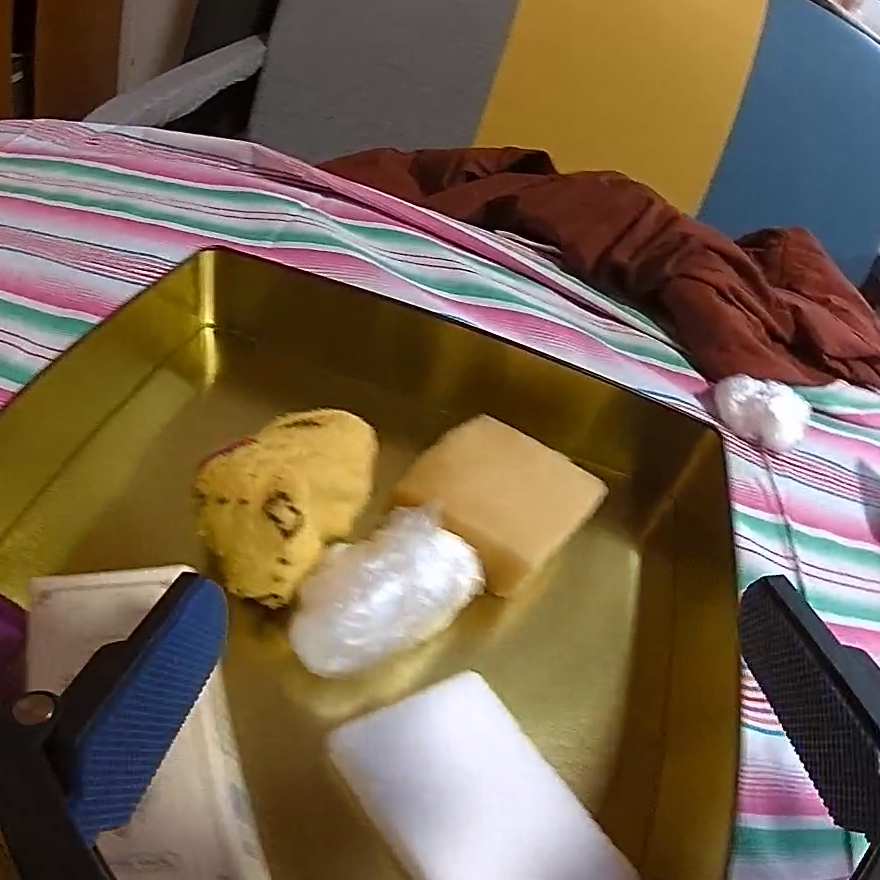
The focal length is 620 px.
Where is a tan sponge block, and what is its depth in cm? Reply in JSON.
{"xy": [504, 495], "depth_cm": 23.6}
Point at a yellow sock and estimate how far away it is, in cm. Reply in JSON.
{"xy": [282, 495], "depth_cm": 18.7}
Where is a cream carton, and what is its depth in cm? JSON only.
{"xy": [202, 797], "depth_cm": 11.0}
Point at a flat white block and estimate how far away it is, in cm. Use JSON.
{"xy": [484, 806], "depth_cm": 15.2}
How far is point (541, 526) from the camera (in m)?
0.23
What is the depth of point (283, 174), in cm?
44.9
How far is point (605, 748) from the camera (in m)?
0.20
